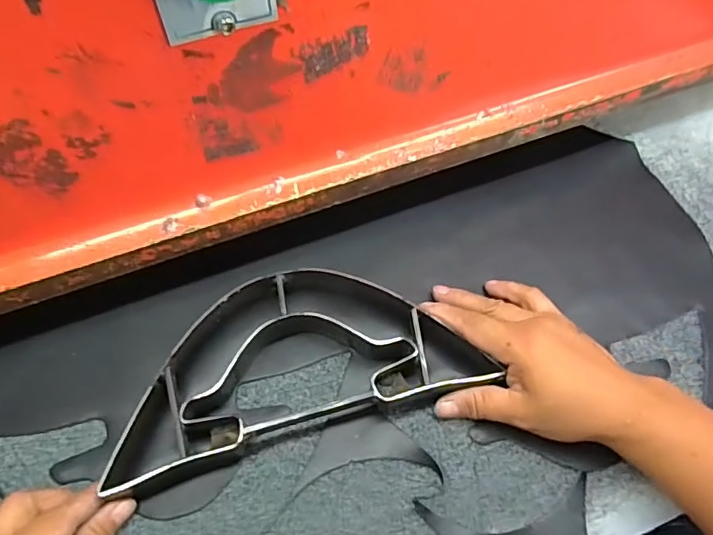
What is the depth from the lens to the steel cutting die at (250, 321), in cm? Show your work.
Edge pixels: (98, 495), (502, 366)
Real size across the line of sight ≈ 30.4 cm
Apparent size = √((502 - 98)² + (495 - 366)²) = 424 px
Focal length ≈ 540 px
Distance from the camera = focal length · real size / apparent size = 540 · 30.4 / 424 = 38.7 cm
